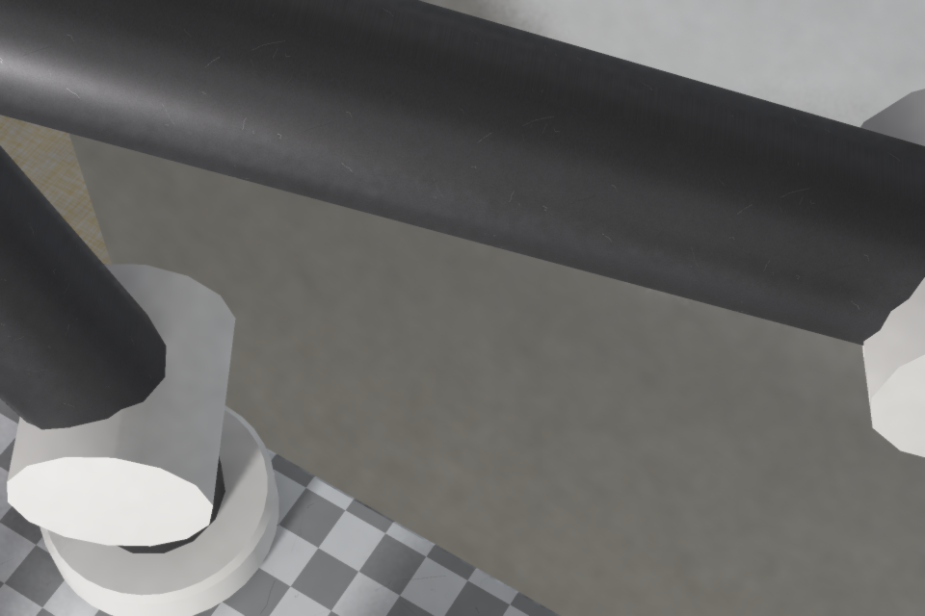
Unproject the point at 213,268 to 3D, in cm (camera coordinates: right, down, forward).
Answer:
(-25.9, -4.2, 166.3)

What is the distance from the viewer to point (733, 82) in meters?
1.01

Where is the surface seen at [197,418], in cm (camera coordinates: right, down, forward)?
(-13.8, 5.7, 82.9)

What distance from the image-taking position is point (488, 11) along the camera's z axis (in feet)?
3.60

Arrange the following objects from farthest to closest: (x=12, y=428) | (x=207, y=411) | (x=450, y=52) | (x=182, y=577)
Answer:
(x=12, y=428) > (x=182, y=577) > (x=207, y=411) > (x=450, y=52)

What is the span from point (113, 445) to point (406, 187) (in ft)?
0.95

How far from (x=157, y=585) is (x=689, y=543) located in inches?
29.02

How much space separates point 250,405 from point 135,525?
41.36 inches

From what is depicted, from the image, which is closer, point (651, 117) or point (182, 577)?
point (651, 117)

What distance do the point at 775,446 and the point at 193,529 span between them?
2.004 feet

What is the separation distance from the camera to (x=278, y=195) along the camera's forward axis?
1.47 m

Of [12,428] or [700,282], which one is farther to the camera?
[12,428]

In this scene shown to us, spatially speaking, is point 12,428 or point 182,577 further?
point 12,428

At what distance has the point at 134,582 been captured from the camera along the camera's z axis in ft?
3.01

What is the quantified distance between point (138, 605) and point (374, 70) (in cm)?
46.6

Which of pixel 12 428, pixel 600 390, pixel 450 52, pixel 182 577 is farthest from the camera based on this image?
pixel 600 390

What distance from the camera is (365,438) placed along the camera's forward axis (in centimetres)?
178.2

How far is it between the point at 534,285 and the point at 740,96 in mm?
737

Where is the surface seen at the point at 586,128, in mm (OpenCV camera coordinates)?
(44, -64, 570)

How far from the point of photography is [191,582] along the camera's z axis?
918 mm

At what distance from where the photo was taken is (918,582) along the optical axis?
53.38 inches

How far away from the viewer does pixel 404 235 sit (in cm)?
139.3

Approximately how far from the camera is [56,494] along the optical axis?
2.706 feet
